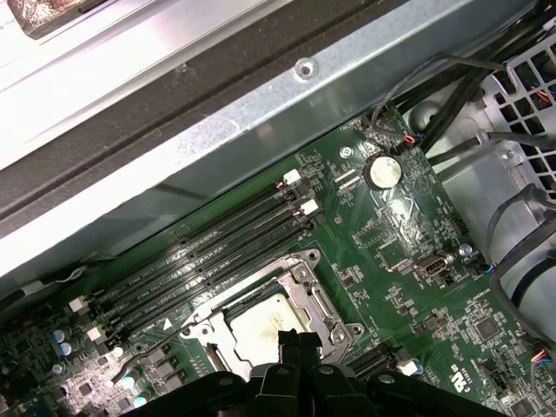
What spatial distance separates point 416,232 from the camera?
22.3 centimetres

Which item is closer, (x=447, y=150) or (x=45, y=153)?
(x=45, y=153)

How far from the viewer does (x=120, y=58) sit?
0.238 meters

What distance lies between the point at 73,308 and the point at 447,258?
0.227 meters

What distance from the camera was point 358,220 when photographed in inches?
8.73

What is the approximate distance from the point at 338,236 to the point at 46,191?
0.575 feet

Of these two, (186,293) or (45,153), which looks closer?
(45,153)

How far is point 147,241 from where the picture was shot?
8.57 inches

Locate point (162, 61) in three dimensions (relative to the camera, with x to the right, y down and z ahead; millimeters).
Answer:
(-81, -107, 239)

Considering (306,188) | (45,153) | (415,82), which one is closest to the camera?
(45,153)

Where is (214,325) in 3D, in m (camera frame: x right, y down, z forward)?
(-0.040, 0.070, 0.213)

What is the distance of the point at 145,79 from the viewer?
240 mm

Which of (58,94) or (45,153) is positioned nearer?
(45,153)

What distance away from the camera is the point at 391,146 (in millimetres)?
223

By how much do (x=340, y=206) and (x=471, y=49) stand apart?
126 millimetres

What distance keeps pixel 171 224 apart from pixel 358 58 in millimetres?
171

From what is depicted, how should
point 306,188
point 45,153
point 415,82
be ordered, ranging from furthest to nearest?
1. point 415,82
2. point 306,188
3. point 45,153

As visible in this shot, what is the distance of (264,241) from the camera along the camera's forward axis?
8.58 inches

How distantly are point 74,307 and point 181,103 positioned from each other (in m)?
0.181

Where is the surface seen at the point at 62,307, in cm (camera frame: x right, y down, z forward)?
(-13.8, 6.0, 21.7)

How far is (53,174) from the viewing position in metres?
0.069

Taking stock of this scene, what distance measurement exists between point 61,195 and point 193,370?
7.15 inches

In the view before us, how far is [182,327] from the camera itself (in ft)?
0.689
